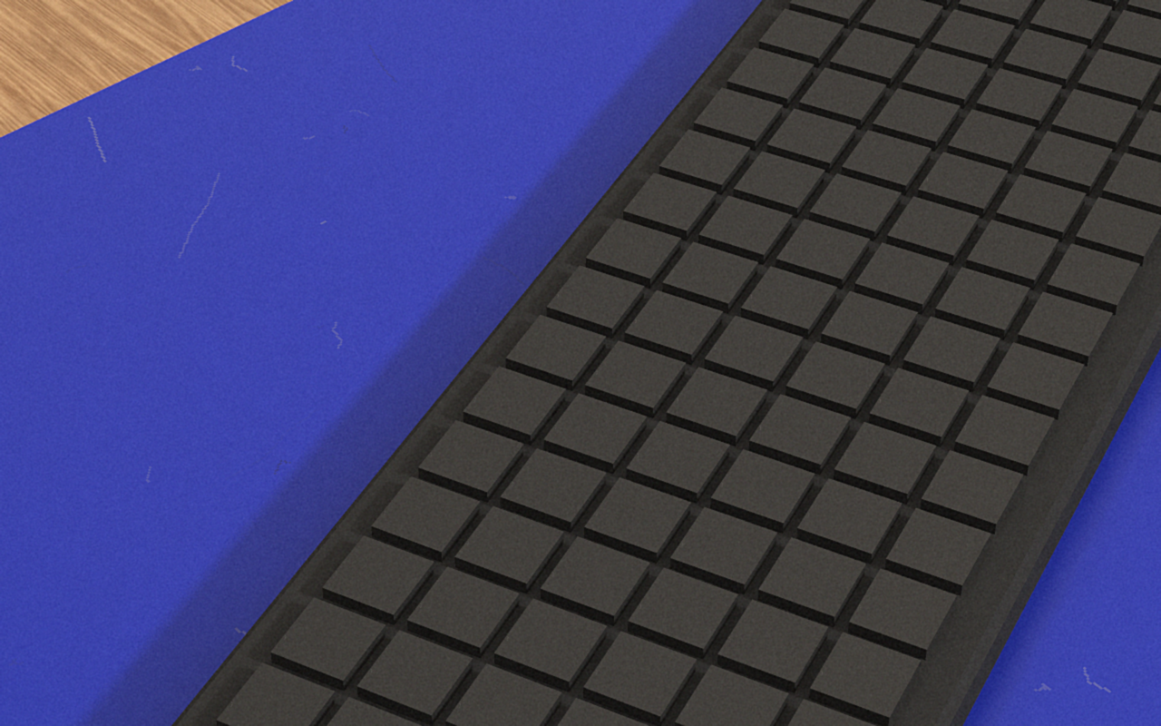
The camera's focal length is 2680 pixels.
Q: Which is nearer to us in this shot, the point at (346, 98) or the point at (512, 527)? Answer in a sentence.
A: It looks like the point at (512, 527) is nearer.
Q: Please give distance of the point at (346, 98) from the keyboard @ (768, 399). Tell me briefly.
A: approx 16.2 centimetres
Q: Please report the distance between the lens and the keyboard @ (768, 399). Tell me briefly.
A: Around 56.8 centimetres.
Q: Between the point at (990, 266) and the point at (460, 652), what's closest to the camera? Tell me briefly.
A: Looks like the point at (460, 652).
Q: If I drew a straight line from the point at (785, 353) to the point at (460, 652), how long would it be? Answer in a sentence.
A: I get 10.7 centimetres.
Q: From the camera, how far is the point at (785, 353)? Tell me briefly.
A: Estimated at 57.5 centimetres.
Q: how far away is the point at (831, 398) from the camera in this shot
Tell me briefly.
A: Around 56.4 centimetres.
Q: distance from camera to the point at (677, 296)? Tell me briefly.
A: 59.3 centimetres, roughly.
